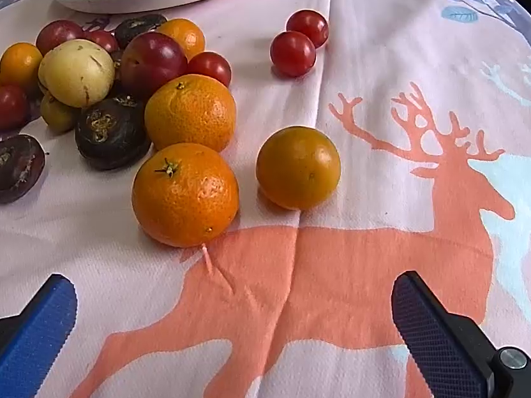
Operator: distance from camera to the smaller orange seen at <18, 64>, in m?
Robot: Estimated at 0.239 meters.
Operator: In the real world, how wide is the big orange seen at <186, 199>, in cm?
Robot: Just about 4.4 centimeters.
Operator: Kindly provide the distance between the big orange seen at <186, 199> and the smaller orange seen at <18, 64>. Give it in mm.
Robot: Around 180 millimeters.
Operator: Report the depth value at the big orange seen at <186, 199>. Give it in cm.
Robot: It's about 15.0 centimeters away.
